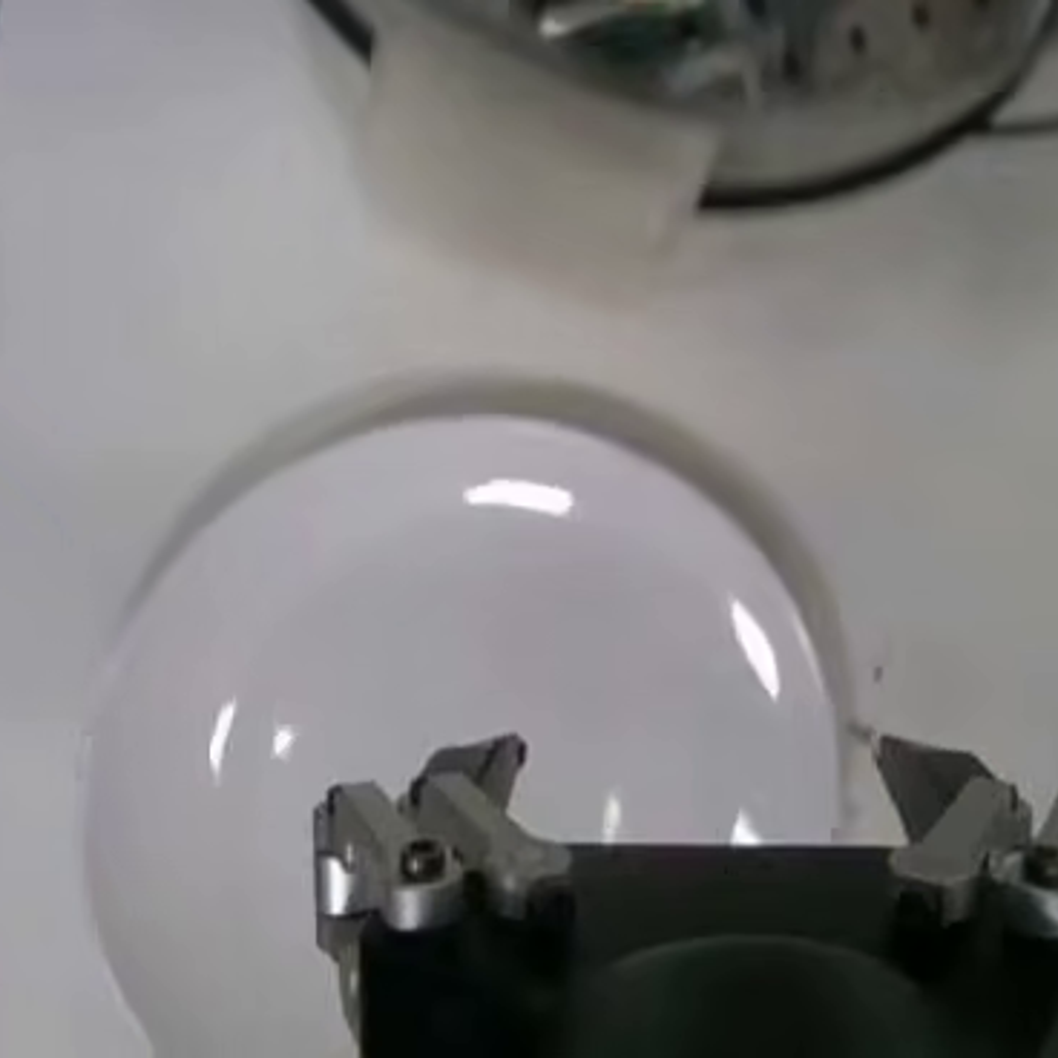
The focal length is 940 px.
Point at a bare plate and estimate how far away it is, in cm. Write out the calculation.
Position in the image: (447, 662)
Opposite edges: (86, 844), (768, 567)
Apparent size = √((768 − 86)² + (844 − 567)²) = 736 px
True size ≈ 29.9 cm
Distance from the camera = focal length × true size ÷ apparent size = 940 × 29.9 ÷ 736 = 38.2 cm
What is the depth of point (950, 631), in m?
0.463
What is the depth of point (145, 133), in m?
0.395
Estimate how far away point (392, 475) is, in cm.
39.3
